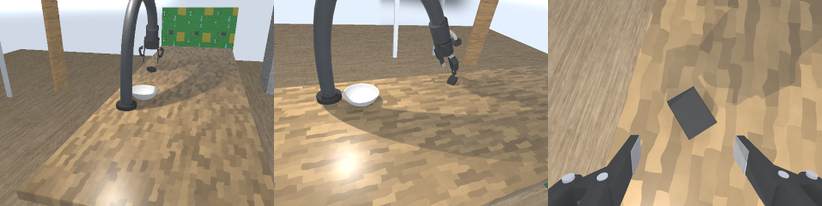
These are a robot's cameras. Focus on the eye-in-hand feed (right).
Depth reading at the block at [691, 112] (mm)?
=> 167
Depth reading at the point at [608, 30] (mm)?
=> 1204
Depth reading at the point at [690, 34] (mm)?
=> 222
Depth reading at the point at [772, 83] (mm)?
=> 203
